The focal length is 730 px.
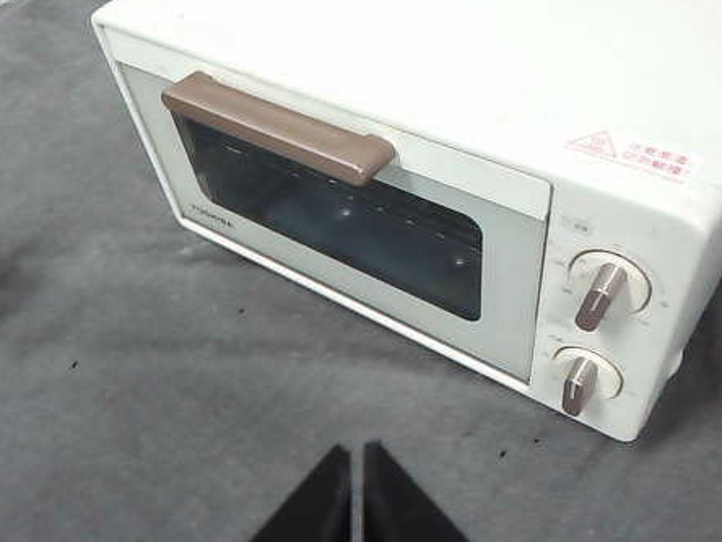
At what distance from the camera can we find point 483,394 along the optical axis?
0.475m

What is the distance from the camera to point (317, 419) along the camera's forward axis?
0.476 metres

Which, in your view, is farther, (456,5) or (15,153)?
(15,153)

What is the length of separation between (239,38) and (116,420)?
263 millimetres

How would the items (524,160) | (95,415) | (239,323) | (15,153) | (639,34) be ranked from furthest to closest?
(15,153)
(239,323)
(95,415)
(639,34)
(524,160)

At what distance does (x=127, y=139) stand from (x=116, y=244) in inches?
5.49

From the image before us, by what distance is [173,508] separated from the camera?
1.461ft

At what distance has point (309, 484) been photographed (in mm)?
105

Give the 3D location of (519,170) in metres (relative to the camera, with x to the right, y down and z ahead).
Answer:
(0.069, -0.044, 0.323)

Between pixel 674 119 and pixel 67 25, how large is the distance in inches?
28.87

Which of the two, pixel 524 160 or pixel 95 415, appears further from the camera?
pixel 95 415

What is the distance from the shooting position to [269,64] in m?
0.385

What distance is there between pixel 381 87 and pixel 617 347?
0.172 m

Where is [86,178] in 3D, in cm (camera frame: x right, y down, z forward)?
(-24.7, -8.3, 66.2)

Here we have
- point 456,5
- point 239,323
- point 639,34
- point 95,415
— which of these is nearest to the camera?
point 639,34

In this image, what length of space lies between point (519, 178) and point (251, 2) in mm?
201

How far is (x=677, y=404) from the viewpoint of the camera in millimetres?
456

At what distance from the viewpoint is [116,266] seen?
0.585 m

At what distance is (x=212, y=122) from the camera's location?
40.1 centimetres

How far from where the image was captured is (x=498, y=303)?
1.316 feet

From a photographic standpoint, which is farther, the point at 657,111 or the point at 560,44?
the point at 560,44

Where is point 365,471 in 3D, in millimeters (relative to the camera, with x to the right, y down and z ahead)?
(1, 32, 117)

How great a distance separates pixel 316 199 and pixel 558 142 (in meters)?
0.171
